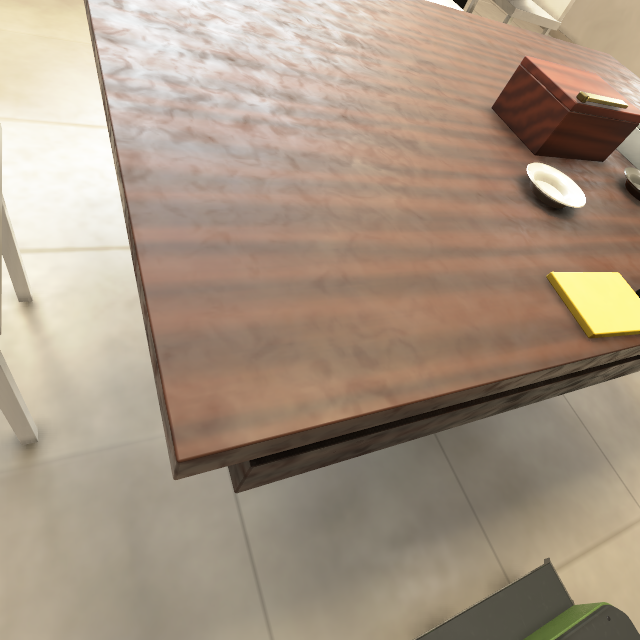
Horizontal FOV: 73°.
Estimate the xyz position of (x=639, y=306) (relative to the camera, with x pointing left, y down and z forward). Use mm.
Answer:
(-394, -17, 531)

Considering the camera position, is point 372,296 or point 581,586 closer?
point 372,296

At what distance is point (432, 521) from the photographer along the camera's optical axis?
1102mm

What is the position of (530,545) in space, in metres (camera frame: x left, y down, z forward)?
(-0.563, 0.603, 1.151)

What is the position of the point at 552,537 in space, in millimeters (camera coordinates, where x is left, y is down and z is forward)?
(-641, 599, 1187)

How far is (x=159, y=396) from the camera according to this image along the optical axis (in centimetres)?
31.1

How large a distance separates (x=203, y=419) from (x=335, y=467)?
0.883 metres

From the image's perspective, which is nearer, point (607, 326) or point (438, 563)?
point (607, 326)

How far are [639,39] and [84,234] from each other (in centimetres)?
546.1

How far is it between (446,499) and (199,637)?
2.193 ft

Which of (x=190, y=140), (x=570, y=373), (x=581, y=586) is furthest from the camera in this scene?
(x=581, y=586)

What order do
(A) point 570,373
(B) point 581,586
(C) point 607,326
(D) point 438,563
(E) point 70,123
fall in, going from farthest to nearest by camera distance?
(E) point 70,123 > (B) point 581,586 > (D) point 438,563 > (A) point 570,373 > (C) point 607,326

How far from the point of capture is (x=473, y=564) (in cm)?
107.1

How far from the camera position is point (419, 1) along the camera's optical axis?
3.498 feet

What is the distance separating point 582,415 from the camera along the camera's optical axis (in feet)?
4.933

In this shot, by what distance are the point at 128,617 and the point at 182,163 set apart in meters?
0.832

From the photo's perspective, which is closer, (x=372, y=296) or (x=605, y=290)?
(x=372, y=296)

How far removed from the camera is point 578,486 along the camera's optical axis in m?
1.318

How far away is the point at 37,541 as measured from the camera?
82.4 cm

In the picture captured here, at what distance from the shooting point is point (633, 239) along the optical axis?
66.2cm

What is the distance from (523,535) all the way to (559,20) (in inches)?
130.99

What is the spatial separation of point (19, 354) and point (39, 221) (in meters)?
0.447

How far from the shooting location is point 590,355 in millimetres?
458
